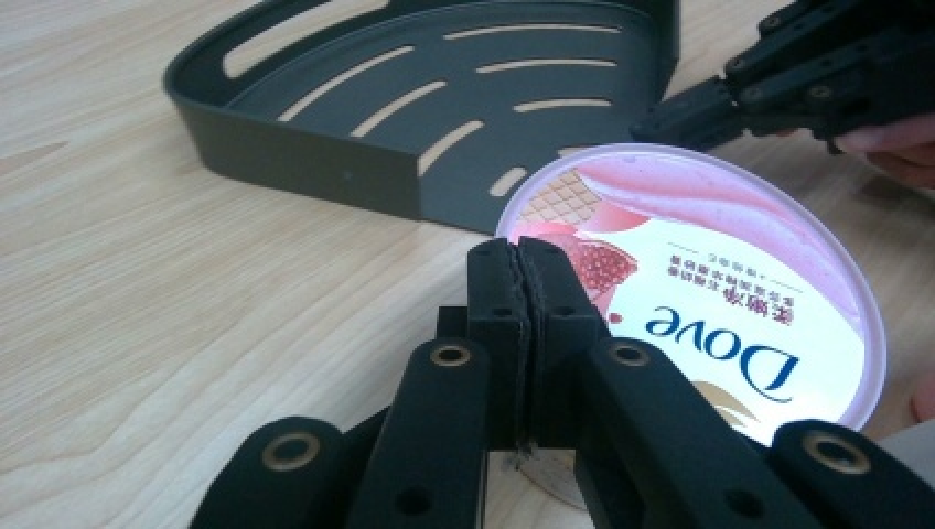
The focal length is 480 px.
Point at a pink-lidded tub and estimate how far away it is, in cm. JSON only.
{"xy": [719, 276], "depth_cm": 12.2}
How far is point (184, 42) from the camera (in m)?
0.29
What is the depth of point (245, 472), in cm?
5.4
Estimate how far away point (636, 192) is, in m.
0.15
